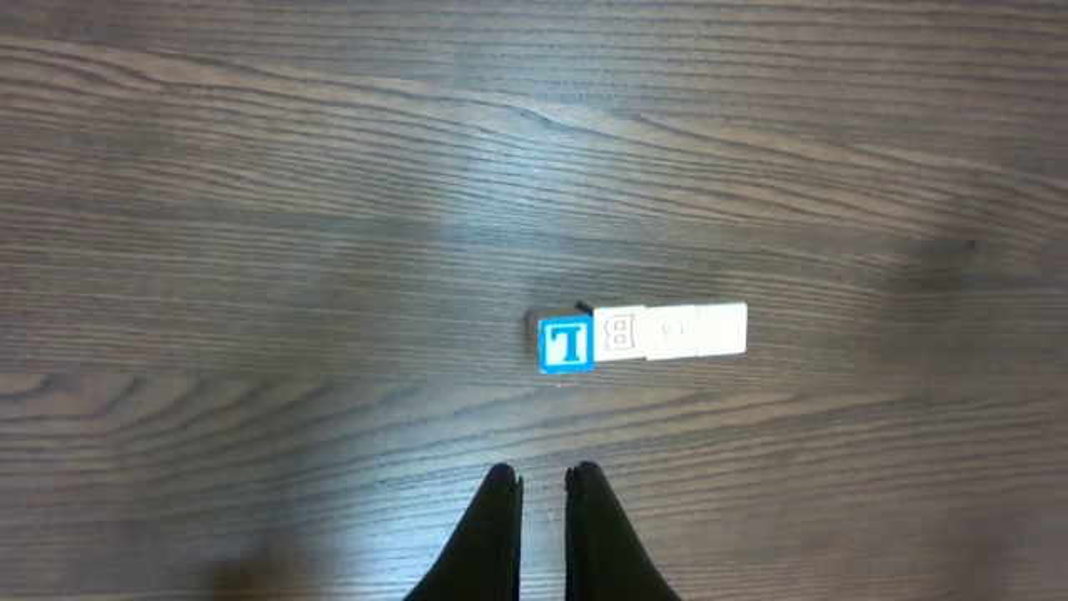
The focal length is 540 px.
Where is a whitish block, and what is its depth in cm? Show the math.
Pixel: (721, 318)
Edges: (722, 304), (722, 354)
Size in the image = 354 - 304 = 50 px
Real size ≈ 2.9 cm
Depth = focal length · real size / size in the image = 540 · 2.9 / 50 = 31.3 cm
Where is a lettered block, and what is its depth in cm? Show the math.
Pixel: (561, 333)
Edges: (561, 314), (561, 373)
Size in the image = 373 - 314 = 59 px
Real size ≈ 3.2 cm
Depth = focal length · real size / size in the image = 540 · 3.2 / 59 = 29.3 cm
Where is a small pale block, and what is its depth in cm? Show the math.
Pixel: (618, 319)
Edges: (619, 308), (619, 359)
Size in the image = 359 - 308 = 51 px
Real size ≈ 2.8 cm
Depth = focal length · real size / size in the image = 540 · 2.8 / 51 = 29.6 cm
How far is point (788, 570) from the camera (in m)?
0.377
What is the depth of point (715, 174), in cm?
32.3
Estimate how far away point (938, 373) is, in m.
0.377
